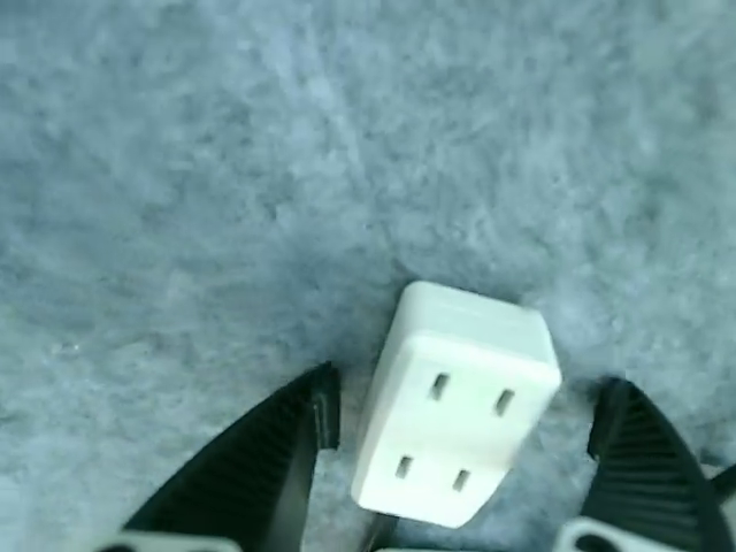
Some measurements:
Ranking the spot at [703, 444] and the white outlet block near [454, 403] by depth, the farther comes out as the spot at [703, 444].
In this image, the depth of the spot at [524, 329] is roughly 0.10 m.
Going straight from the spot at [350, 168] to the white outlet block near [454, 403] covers 0.05 m.
